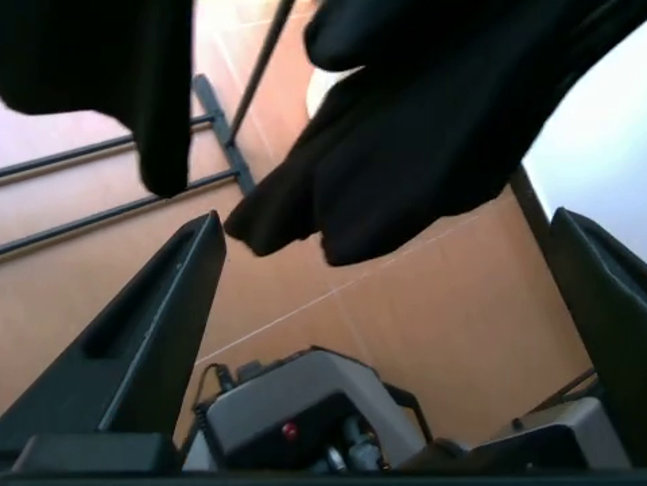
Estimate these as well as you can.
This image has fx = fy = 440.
[request] what depth is pixel x=448, y=230 at
[reply] 142.7 cm.
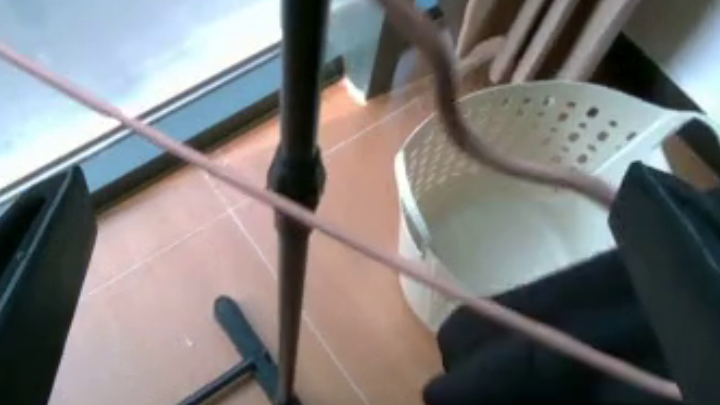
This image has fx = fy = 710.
[request] what depth is pixel x=361, y=141 at
[reply] 141.7 cm.
